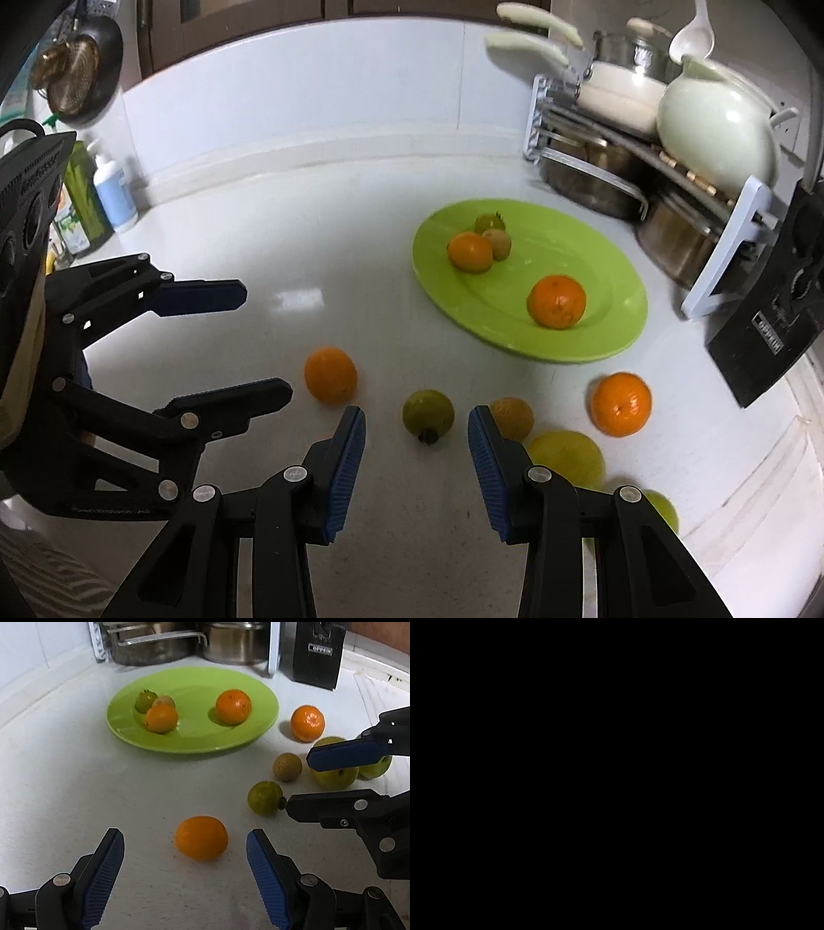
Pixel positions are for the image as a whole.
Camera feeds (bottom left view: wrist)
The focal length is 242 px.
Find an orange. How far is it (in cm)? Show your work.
Location: (202, 837)
Endpoints: (178, 826), (226, 849)
Size in pixels = √((226 - 178)² + (849 - 826)²) = 53 px
Real size ≈ 3.6 cm
Distance = focal length · real size / size in pixels = 242 · 3.6 / 53 = 16.4 cm
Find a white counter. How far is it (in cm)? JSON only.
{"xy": [31, 799], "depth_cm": 21.9}
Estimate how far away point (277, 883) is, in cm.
7.4
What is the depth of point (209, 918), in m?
0.135
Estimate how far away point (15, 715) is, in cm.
36.6
